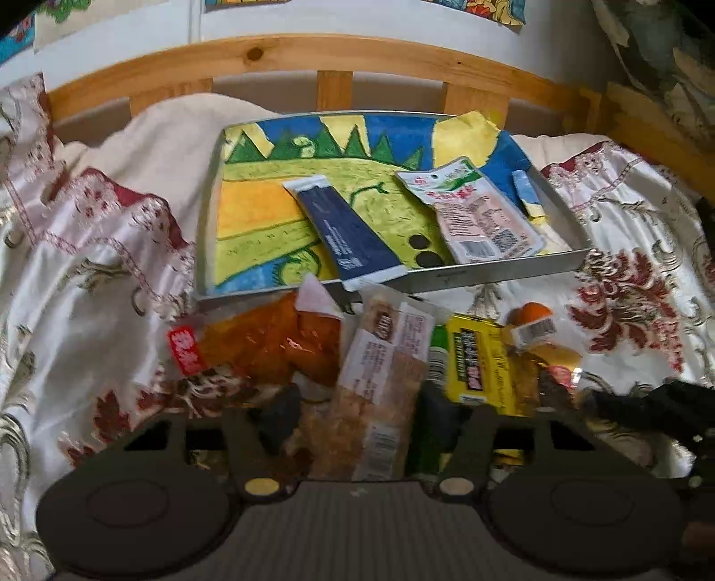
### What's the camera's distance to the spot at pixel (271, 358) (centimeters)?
18.1 cm.

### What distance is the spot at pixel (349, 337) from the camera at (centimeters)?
About 16.9 cm.

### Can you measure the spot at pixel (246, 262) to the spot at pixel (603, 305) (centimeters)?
My estimate is 32.9 cm.

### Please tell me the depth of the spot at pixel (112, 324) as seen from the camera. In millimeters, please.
Close to 174 mm.

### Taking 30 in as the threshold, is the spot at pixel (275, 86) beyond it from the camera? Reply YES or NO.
NO.

